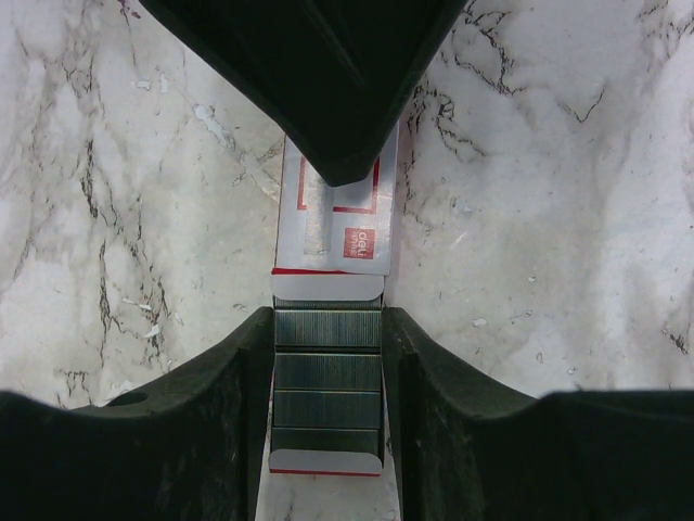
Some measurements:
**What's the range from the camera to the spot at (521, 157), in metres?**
Close to 0.15 m.

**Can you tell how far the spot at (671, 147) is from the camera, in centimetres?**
15 cm or so.

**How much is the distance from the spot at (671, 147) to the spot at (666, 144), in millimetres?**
The distance is about 2 mm.

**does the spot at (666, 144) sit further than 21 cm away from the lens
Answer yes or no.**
no

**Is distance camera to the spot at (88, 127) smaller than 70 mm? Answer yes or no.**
no

